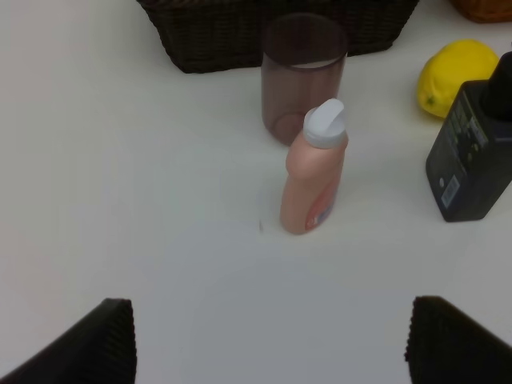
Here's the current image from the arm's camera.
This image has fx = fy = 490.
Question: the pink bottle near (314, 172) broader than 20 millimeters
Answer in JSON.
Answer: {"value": true}

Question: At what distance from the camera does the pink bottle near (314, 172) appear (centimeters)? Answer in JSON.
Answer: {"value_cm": 30.3}

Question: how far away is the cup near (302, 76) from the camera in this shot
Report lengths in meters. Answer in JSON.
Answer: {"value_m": 0.337}

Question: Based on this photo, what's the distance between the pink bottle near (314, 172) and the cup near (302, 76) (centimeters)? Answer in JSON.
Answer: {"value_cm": 7.5}

